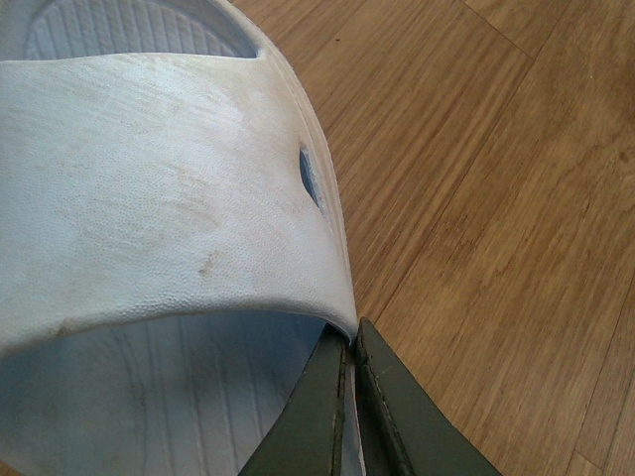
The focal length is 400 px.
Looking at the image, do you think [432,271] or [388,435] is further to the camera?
[432,271]

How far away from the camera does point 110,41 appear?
11.6cm

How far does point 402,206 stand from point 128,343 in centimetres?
12.4

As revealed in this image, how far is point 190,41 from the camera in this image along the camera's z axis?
0.389 ft

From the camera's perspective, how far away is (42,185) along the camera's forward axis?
0.234ft

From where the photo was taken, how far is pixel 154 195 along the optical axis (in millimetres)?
72

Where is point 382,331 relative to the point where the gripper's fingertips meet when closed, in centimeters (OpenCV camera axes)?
(1.9, 1.4, 6.1)

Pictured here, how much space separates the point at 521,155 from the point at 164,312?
0.687 ft

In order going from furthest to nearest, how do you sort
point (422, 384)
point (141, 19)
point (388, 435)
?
1. point (422, 384)
2. point (141, 19)
3. point (388, 435)

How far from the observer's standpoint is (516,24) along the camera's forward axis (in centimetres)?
24.3

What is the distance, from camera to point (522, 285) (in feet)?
0.617

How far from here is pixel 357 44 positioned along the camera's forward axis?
20.1cm

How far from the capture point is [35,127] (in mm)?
78

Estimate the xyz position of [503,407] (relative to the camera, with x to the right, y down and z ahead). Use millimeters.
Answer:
(79, 70, 166)

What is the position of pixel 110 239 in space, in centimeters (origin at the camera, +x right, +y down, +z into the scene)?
(-3.6, -0.1, 6.8)

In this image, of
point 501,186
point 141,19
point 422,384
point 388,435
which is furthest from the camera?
point 501,186

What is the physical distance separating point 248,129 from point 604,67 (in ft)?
0.911

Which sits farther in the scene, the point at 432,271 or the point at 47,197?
the point at 432,271

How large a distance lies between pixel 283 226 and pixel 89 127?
0.141 ft

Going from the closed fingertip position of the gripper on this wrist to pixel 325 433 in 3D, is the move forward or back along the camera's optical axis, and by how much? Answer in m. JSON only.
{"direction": "back", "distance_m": 0.038}

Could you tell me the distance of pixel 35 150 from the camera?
2.96 inches

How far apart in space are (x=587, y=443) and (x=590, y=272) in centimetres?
8.2

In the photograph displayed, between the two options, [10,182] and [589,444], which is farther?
[589,444]

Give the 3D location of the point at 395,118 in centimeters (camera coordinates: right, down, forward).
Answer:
(3.8, -6.1, 19.5)

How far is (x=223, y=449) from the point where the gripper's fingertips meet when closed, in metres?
0.058

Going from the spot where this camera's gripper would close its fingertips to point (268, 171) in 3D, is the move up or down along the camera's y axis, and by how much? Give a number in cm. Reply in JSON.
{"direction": "up", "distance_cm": 3.8}

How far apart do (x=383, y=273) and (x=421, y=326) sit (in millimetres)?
28
